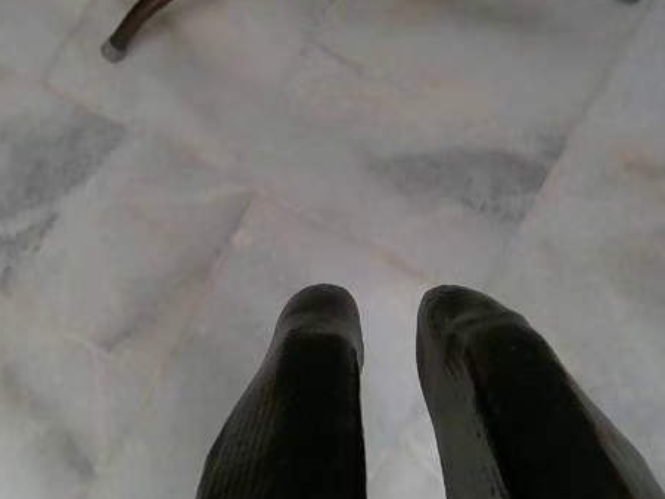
Along the viewing direction, how far away is point column 59, row 247 in inches? Number only. -> 27.6
please estimate depth for point column 518, row 107
Use inches. Number only. -> 28.5
How far does the camera sit from point column 434, row 39 in inches? Number only. -> 29.5
